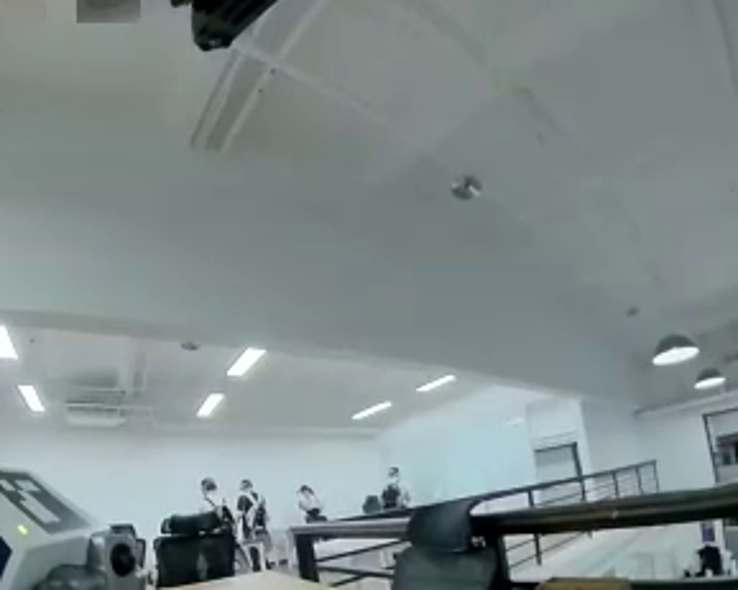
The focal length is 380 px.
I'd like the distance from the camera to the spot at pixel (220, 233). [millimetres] It's about 2831mm away.
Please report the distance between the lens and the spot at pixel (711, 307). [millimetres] It's 4124mm away.
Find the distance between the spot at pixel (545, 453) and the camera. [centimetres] It's about 433.8cm away.
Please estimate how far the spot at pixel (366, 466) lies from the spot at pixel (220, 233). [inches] Roughly 179.3in.
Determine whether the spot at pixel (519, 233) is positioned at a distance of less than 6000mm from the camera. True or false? True
